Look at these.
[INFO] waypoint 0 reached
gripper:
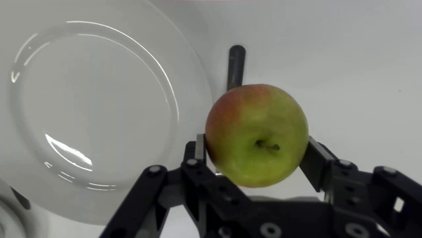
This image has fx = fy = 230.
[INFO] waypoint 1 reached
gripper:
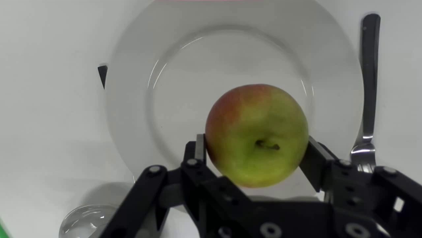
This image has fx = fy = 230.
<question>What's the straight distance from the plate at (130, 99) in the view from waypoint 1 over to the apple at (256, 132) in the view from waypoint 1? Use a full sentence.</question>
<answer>The vector from the plate at (130, 99) in the view from waypoint 1 to the apple at (256, 132) in the view from waypoint 1 has a length of 162 mm.</answer>
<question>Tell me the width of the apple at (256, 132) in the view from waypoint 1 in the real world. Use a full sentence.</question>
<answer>The true width of the apple at (256, 132) in the view from waypoint 1 is 64 mm.</answer>
